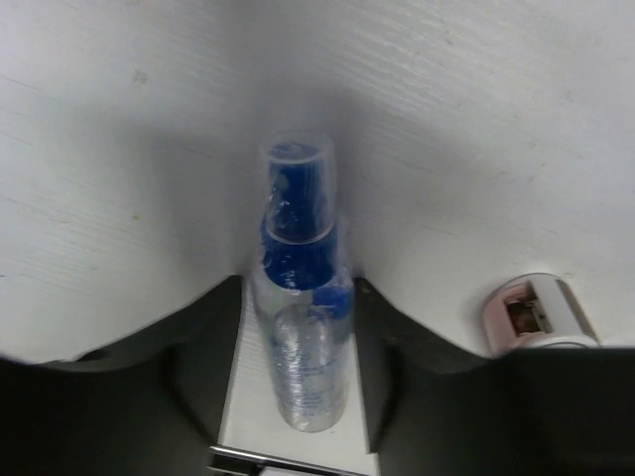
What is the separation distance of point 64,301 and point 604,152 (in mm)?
204

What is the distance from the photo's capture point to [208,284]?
0.154 m

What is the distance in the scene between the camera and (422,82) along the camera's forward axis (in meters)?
0.098

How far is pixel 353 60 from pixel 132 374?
8.3 centimetres

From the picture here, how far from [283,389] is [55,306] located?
10.8 cm

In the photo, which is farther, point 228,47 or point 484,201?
point 484,201

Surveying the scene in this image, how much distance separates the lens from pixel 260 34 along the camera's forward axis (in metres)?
0.092

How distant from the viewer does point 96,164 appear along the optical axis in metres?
0.120

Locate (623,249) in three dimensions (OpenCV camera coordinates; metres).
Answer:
(0.105, 0.003, 0.129)

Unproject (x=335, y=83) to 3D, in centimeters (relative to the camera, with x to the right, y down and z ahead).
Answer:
(0.7, -4.0, 9.9)

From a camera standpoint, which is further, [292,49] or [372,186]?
[372,186]

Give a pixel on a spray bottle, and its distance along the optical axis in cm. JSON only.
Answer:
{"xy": [298, 337], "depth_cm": 12.7}

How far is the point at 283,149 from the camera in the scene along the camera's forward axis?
106 mm

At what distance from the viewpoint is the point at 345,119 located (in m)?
0.105

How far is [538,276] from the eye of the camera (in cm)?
13.9

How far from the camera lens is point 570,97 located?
0.320ft

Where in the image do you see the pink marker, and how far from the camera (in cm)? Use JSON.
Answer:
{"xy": [537, 312], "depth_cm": 13.0}

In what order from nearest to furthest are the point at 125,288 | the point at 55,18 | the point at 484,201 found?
the point at 55,18, the point at 484,201, the point at 125,288

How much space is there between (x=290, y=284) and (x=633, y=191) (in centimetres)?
10.6
